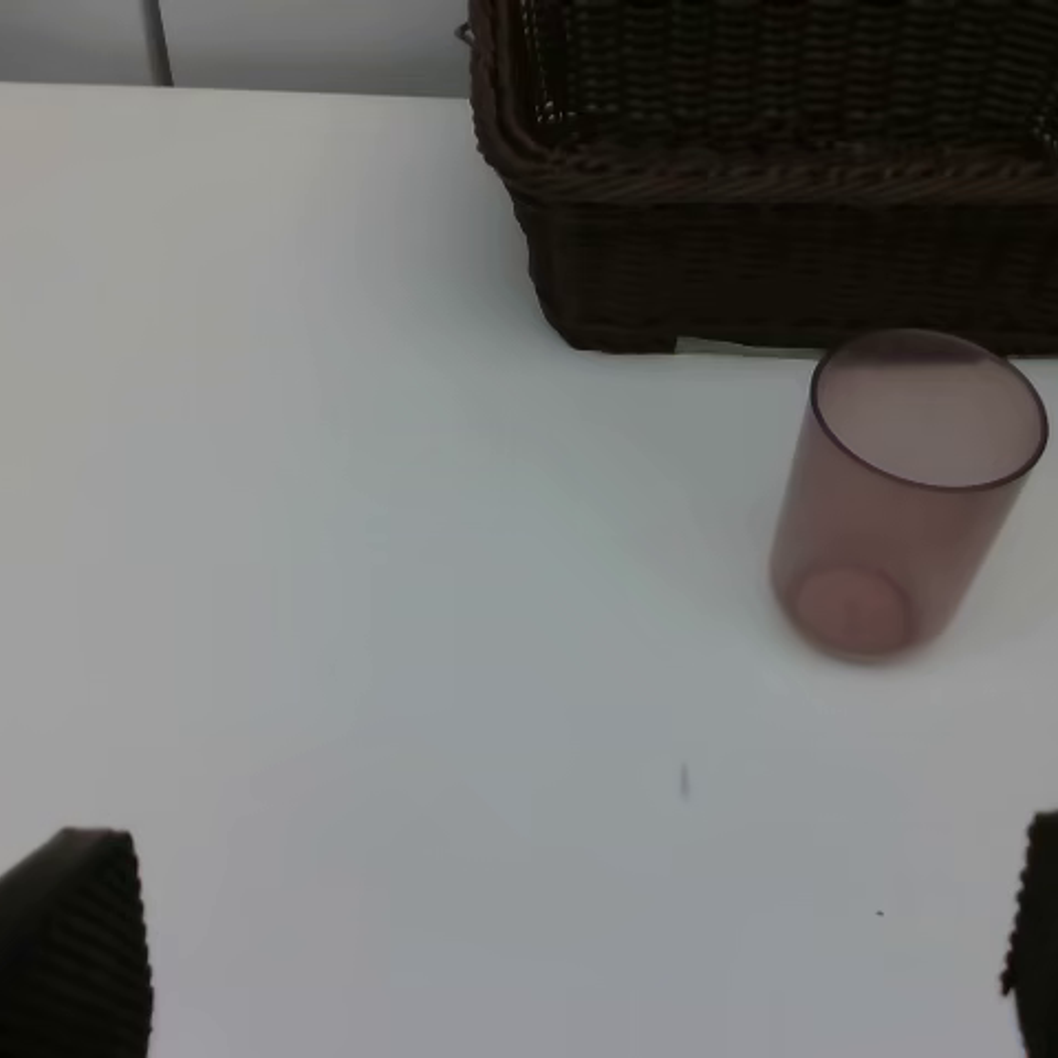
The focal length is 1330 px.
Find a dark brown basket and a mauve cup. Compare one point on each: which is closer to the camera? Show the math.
Dark brown basket: at (818, 177), depth ≈ 45.7 cm
Mauve cup: at (907, 494), depth ≈ 37.6 cm
Depths: 37.6 < 45.7
Answer: mauve cup
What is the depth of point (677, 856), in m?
0.397
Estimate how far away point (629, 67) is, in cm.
61.8
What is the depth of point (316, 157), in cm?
61.4
